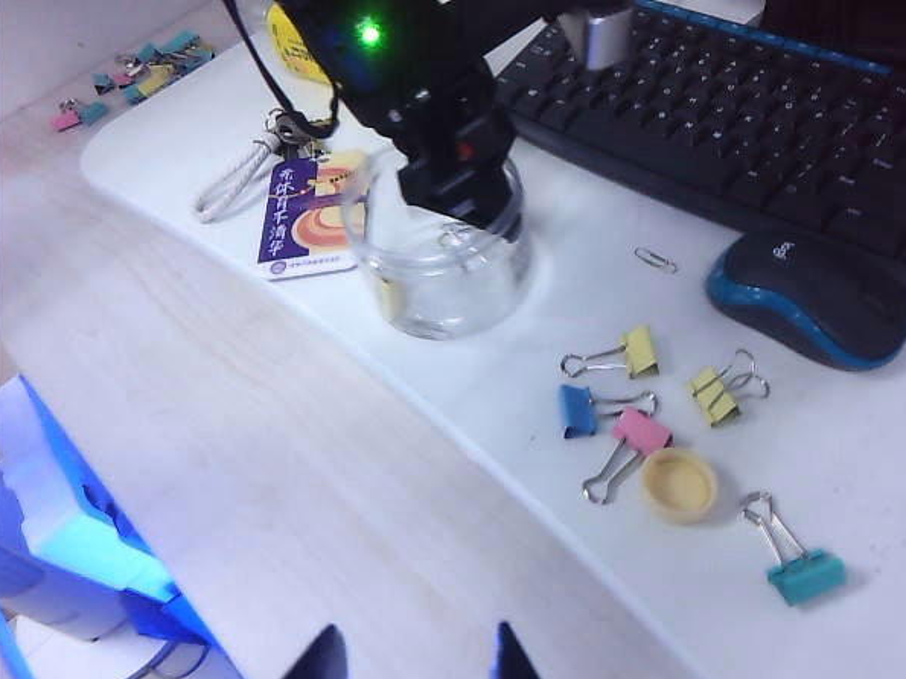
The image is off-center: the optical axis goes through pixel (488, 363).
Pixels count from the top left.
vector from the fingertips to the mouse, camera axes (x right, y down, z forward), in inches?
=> (6.6, -2.6, 9.2)
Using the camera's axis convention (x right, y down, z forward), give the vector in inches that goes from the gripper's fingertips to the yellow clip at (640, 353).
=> (3.4, -1.6, 10.3)
